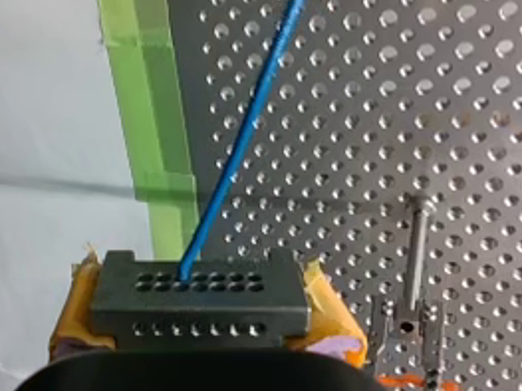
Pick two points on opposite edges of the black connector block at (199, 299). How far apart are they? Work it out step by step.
Real span ≈ 4.1 cm
Edges: (91, 302), (306, 297)
Apparent span = √((306 − 91)² + (302 − 297)²) = 215 px
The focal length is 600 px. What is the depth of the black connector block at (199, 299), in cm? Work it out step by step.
Depth = focal length × real span / apparent span = 600 × 4.1 / 215 = 11.4 cm
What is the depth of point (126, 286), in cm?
11.8
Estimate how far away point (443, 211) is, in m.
0.37
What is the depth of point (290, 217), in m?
0.42
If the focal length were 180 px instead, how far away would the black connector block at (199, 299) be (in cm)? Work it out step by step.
Depth = focal length × real span / apparent span = 180 × 4.1 / 215 = 3.4 cm
